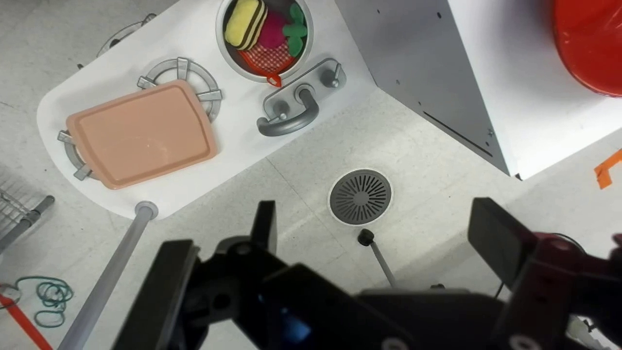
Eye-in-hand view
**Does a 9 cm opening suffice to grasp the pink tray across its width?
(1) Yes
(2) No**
2

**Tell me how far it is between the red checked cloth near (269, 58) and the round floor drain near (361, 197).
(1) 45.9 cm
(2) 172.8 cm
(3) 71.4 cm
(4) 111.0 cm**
3

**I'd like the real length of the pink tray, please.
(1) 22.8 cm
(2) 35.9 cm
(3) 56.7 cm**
1

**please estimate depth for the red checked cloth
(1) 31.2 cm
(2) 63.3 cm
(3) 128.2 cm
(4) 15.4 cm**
2

